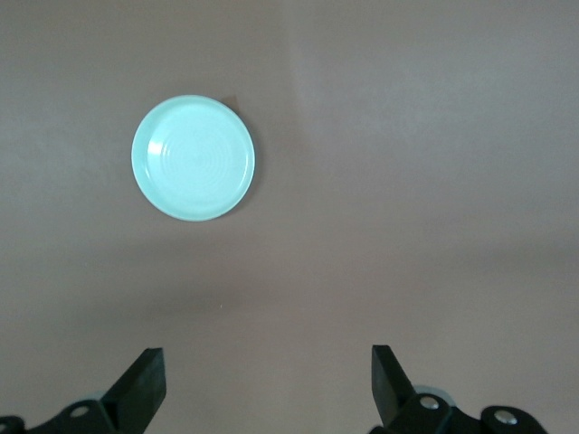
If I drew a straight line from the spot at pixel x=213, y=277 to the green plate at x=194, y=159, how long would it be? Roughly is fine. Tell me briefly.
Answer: Looks like 0.19 m.
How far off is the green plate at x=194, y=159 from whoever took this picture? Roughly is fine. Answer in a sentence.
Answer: It's roughly 0.54 m from the lens.
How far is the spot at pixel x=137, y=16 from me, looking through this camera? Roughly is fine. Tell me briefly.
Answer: Roughly 0.51 m from the viewpoint.
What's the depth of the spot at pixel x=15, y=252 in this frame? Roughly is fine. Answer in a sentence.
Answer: I'd estimate 0.56 m.
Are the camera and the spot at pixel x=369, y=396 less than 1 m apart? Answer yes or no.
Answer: Yes
